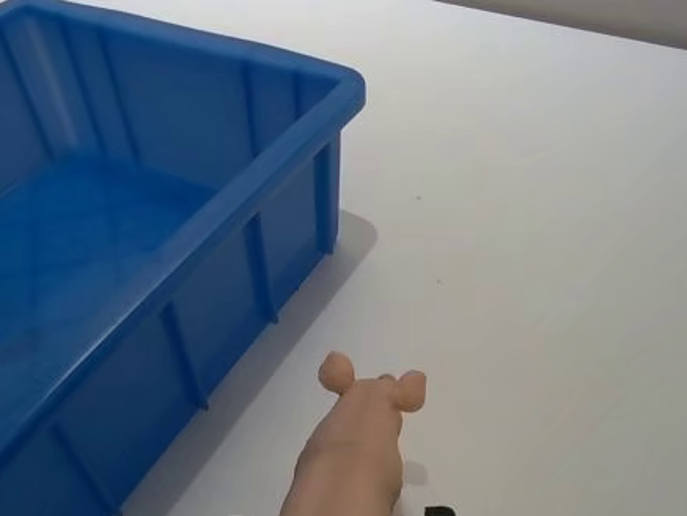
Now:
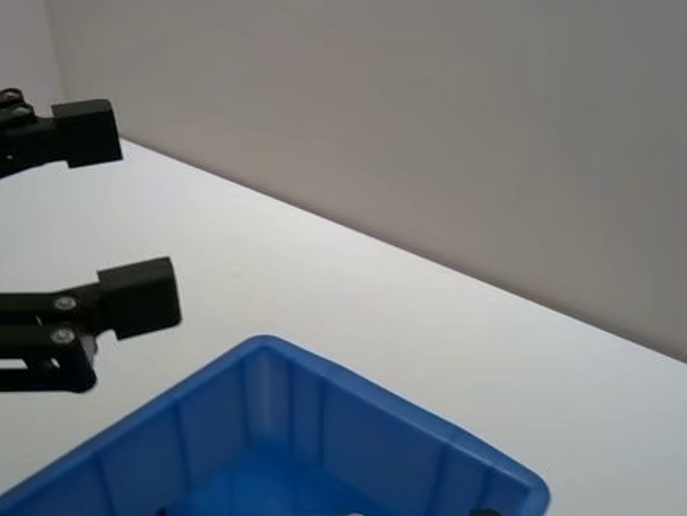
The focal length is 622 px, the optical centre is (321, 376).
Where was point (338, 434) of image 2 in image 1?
[141, 107]
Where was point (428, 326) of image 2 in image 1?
[266, 27]
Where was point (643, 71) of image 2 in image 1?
out of view
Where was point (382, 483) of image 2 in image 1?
[202, 155]
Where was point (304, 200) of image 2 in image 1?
out of view
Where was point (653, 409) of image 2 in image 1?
[518, 65]
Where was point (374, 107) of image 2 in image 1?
out of view
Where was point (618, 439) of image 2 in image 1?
[479, 96]
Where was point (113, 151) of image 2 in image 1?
out of view
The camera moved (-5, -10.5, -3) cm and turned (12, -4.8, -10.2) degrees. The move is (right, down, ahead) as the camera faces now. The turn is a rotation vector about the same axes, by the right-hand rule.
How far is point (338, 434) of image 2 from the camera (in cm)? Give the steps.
Same point in image 1: (141, 107)
Lens distortion: small
Corrected for the turn = (141, 107) rotated by (-12, 4.8, 10.2) degrees = (241, 233)
Disparity in y = 233 - 434 = -201 px
Pixels from centre = 233 - 376 = -143 px
Depth = (focal length × move down - pixels from centre × move ahead) / disparity = (622 × (-10.5) - (-143) × (-3)) / (-201) = (-6531 - 429) / (-201) = -6960 / (-201) = 34.6 cm
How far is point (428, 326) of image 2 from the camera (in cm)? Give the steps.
Same point in image 1: (266, 27)
Lens distortion: small
Corrected for the turn = (266, 27) rotated by (-12, 4.8, 10.2) degrees = (367, 182)
Disparity in y = 182 - 326 = -144 px
Pixels from centre = 182 - 376 = -194 px
Depth = (focal length × move down - pixels from centre × move ahead) / disparity = (622 × (-10.5) - (-194) × (-3)) / (-144) = (-6531 - 582) / (-144) = -7113 / (-144) = 49.4 cm
